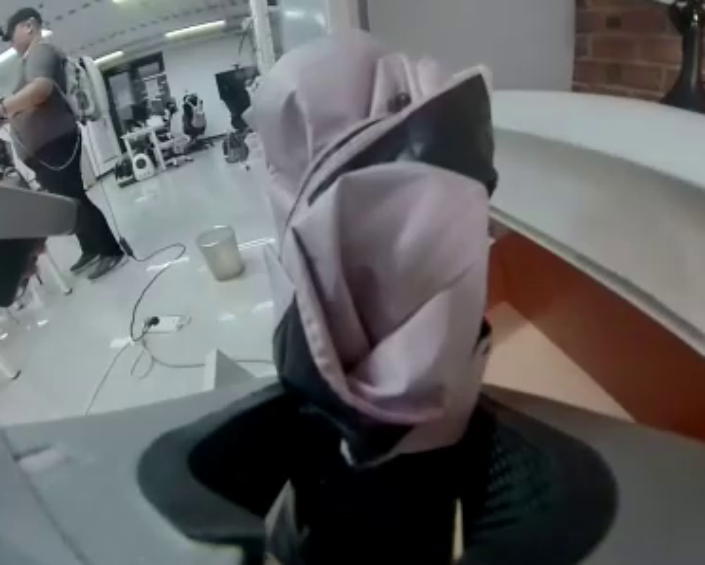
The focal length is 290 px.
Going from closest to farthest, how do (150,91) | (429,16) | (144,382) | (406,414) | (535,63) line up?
(406,414) < (429,16) < (535,63) < (144,382) < (150,91)

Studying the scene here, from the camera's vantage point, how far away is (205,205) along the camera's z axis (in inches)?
88.83

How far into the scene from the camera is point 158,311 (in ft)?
4.047

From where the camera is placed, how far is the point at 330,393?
7.0 cm

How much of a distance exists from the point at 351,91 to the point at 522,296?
28.2cm

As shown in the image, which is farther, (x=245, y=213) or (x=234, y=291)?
(x=245, y=213)

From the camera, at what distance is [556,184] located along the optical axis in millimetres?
150

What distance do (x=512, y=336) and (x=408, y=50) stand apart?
15.69 inches

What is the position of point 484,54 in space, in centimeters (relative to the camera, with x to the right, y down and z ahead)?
(21.2, -36.7, 34.9)

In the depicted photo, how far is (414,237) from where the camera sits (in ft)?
0.209

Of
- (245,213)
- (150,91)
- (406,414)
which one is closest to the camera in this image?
(406,414)

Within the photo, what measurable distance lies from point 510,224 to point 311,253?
0.707 ft

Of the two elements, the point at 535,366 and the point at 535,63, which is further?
the point at 535,63

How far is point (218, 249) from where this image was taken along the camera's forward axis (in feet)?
4.162

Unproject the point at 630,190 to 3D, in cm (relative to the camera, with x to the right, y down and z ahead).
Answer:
(13.9, -4.2, 10.2)

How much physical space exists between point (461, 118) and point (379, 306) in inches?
2.05

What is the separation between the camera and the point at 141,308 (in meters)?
1.267

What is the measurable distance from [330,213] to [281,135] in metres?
0.037

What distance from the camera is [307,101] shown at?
0.236ft

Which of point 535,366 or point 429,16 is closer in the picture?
point 535,366

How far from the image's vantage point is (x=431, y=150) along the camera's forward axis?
0.209 feet

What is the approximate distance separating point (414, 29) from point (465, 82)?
38.5cm

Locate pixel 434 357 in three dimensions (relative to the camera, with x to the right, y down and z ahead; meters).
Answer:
(0.018, 0.017, 0.063)
